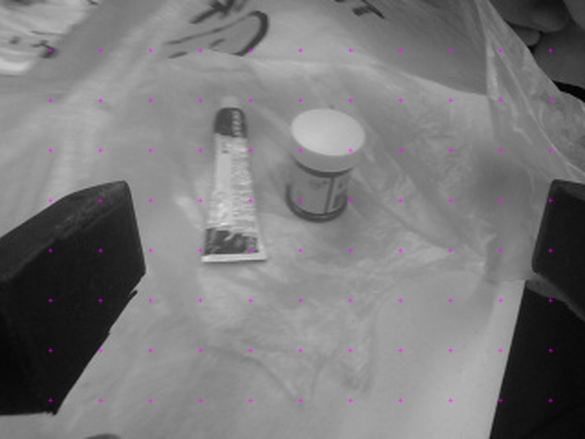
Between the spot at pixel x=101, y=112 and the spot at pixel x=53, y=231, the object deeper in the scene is the spot at pixel x=101, y=112.
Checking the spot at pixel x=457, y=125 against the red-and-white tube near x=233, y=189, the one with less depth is the red-and-white tube near x=233, y=189.
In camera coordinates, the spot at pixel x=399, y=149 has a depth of two hundred ninety-one millimetres.
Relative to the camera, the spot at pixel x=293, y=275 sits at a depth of two hundred sixteen millimetres.
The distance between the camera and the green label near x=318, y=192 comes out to two hundred twenty-seven millimetres.
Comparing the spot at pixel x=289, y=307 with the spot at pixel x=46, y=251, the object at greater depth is the spot at pixel x=289, y=307.
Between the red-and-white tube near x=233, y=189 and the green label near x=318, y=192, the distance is fifty-three millimetres.
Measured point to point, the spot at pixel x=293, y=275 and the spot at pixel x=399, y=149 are one hundred thirty-six millimetres apart.
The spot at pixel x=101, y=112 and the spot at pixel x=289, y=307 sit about one hundred eighty millimetres from each other.
